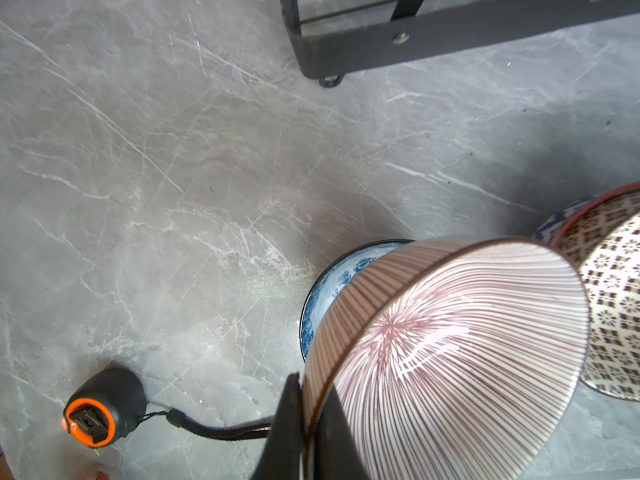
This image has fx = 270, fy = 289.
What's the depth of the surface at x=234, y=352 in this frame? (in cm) From the viewpoint of this photo, the surface at x=234, y=352 is 24.3 cm away.
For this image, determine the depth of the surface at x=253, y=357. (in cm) The surface at x=253, y=357 appears at a camera distance of 24.3 cm.
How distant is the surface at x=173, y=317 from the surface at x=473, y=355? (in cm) The vector from the surface at x=473, y=355 to the surface at x=173, y=317 has a length of 23.3 cm.
